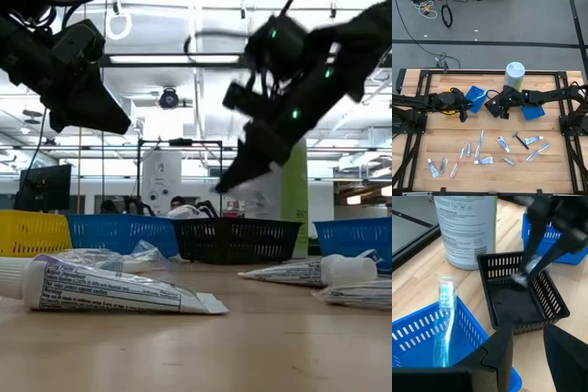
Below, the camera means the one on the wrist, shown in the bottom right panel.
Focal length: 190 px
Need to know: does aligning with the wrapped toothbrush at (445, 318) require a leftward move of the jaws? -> Yes
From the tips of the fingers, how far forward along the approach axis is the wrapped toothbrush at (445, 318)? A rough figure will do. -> Roughly 11 cm
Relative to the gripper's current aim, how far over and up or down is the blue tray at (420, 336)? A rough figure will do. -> Left 14 cm and down 8 cm
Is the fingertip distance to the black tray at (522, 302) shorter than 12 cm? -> No
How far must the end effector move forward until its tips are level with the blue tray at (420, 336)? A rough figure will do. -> Roughly 13 cm
